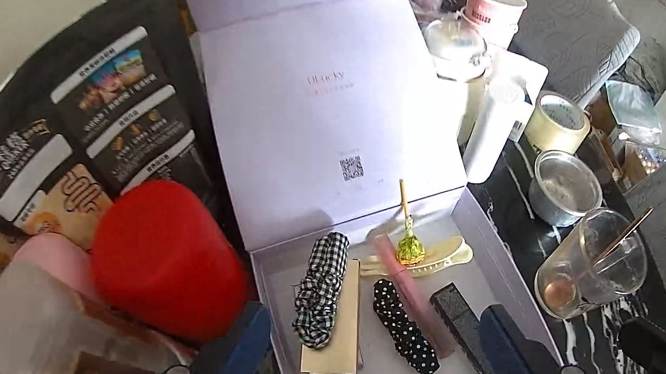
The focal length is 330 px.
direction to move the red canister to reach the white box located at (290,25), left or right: right
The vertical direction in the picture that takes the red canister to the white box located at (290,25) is up.
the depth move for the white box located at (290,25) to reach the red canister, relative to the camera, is closer
